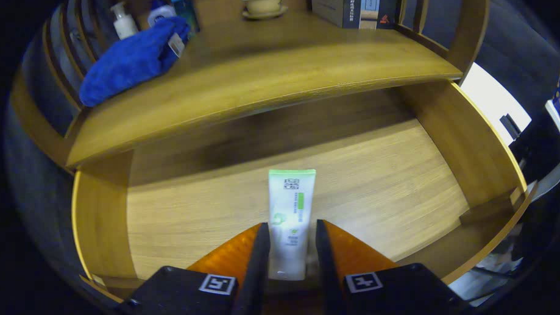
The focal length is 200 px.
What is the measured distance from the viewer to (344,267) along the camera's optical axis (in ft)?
0.282

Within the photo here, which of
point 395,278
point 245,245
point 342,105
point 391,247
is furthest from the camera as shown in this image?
point 342,105

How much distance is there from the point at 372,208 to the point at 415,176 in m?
0.080

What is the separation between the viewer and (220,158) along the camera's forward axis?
272 millimetres

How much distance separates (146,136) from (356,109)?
0.283 m

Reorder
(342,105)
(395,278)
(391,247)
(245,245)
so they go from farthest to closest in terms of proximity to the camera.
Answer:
(342,105)
(391,247)
(245,245)
(395,278)

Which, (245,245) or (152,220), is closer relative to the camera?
(245,245)

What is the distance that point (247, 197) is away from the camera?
23.9cm

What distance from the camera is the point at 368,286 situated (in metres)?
0.061

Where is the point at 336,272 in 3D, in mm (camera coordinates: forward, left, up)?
(82, -27, -67)

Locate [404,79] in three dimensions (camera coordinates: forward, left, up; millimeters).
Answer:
(160, -127, 91)

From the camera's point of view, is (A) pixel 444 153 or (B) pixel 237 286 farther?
(A) pixel 444 153

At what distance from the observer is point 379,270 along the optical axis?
0.077m

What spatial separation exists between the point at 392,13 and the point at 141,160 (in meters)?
0.545

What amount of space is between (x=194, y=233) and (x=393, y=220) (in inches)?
9.64

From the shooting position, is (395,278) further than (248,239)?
No

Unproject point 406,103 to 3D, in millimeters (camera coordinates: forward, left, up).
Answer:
(283, -216, 104)

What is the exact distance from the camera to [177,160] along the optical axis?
28.1cm

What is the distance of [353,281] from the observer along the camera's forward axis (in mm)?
66

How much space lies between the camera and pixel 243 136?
28.7cm

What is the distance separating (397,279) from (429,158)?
0.243 meters

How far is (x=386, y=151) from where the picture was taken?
0.244 metres

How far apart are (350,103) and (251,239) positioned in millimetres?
269
